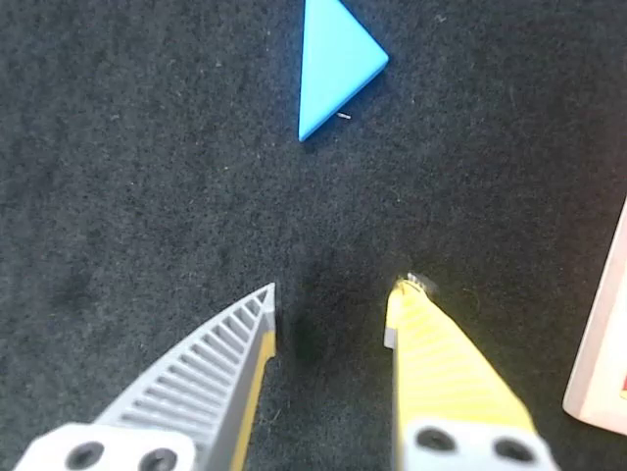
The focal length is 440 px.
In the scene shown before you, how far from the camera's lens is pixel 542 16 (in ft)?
0.44

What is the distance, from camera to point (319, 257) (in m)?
0.14

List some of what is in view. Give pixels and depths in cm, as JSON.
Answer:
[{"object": "light blue triangle", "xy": [334, 63], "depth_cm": 13.1}]

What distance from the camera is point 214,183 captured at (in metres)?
0.14

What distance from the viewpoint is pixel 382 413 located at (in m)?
0.14

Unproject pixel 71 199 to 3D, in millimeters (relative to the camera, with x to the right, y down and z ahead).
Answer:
(-73, -10, 141)

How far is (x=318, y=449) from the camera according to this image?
14.0 cm

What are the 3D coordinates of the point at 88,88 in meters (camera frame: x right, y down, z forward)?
(-0.067, -0.044, 0.140)

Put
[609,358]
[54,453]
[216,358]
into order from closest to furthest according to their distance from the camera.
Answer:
[54,453] → [216,358] → [609,358]

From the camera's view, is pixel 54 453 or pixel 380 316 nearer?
pixel 54 453

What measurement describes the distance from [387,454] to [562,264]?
79 millimetres

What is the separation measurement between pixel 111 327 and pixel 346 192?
0.09 meters

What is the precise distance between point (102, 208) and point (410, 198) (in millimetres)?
96

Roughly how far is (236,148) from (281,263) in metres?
0.04

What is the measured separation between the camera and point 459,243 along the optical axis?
137mm

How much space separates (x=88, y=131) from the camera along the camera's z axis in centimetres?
14.0

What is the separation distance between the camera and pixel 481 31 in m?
0.14

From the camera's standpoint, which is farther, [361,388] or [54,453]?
[361,388]
